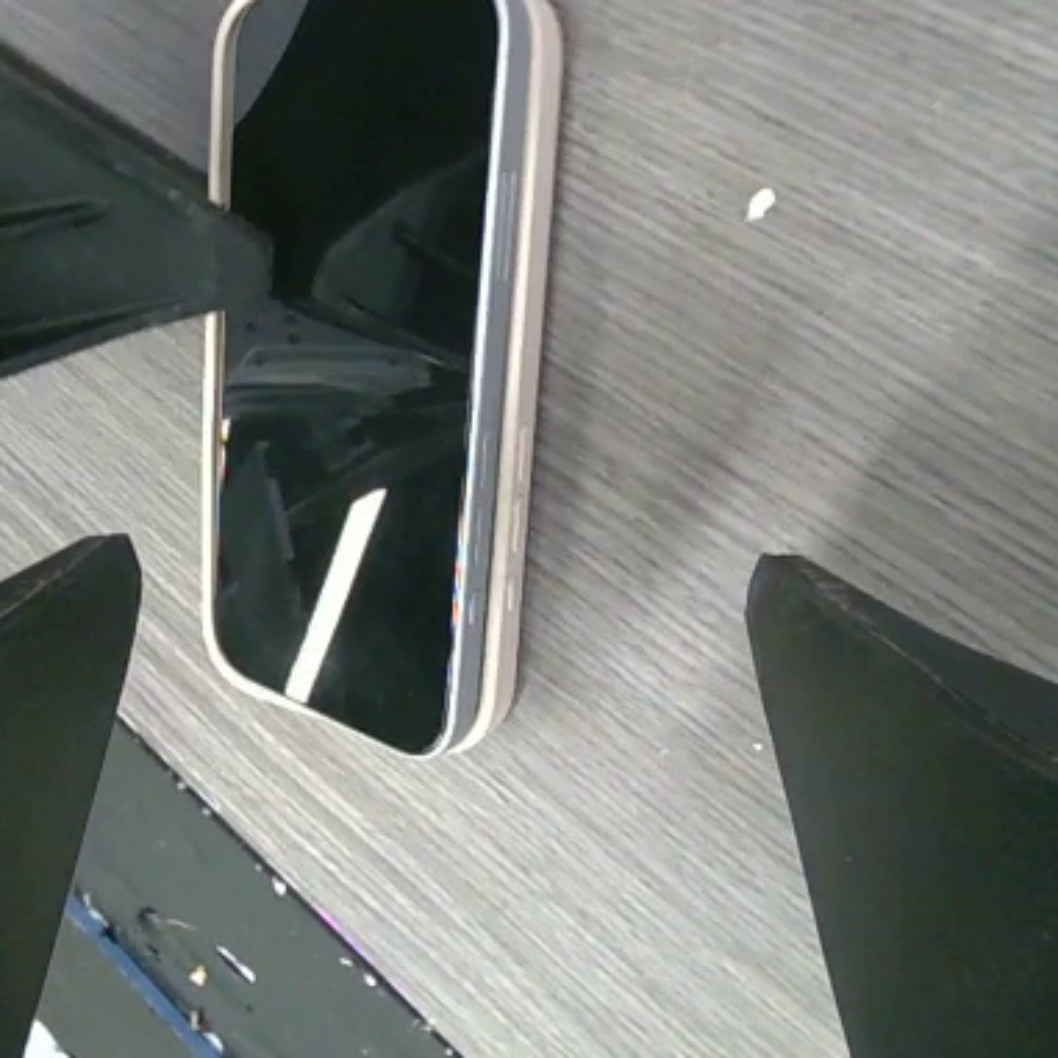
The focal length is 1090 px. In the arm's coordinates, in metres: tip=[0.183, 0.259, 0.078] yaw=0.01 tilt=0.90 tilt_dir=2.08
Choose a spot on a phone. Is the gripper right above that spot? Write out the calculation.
Phone: pixel (381, 95)
Going straight down, the gripper lands at: (619, 507)
Gap right in the picture ≈ -0.040 m
Gap up in the picture ≈ 0.075 m
Picture right, in the arm's axes = (cos(yaw), sin(yaw)) = (cos(0.01), sin(0.01)) = (1.000, 0.010)
Picture up, in the arm's axes = (-sin(yaw), cos(yaw)) = (-0.010, 1.000)
Move = gap right · picture right + gap up · picture up = -0.040 · (1.000, 0.010) + 0.075 · (-0.010, 1.000) = (-0.041, 0.075) m
Target = tip + move = (0.183, 0.259) + (-0.041, 0.075) = (0.142, 0.334) m
Length of the move = √((-0.041)² + 0.075²) = 0.085 m
Lined up (within 0.02 m)? 0.085 ≥ 0.02, so no
